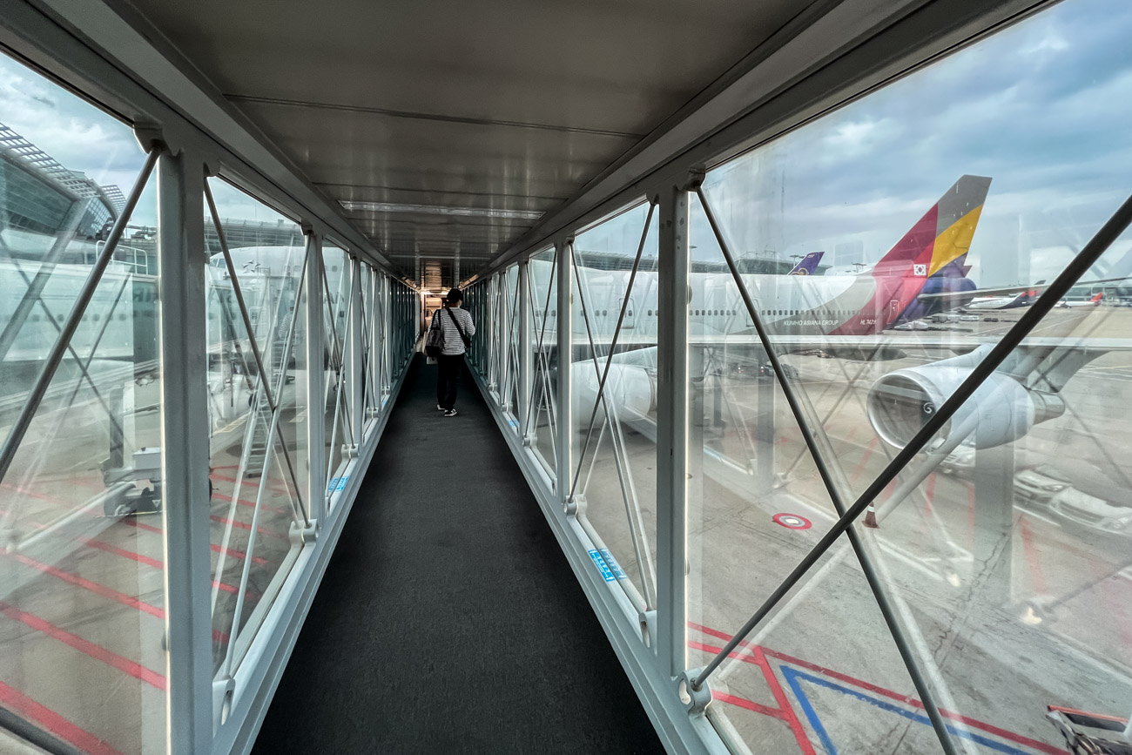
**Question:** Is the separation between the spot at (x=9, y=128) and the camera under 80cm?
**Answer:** No.

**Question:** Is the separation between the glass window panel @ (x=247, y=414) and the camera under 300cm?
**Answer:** Yes.

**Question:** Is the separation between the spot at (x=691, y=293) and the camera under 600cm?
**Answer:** Yes.

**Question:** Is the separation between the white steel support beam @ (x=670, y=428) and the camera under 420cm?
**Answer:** Yes.

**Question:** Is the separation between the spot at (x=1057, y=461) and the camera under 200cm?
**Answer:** Yes.

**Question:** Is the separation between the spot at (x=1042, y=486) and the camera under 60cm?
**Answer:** No.

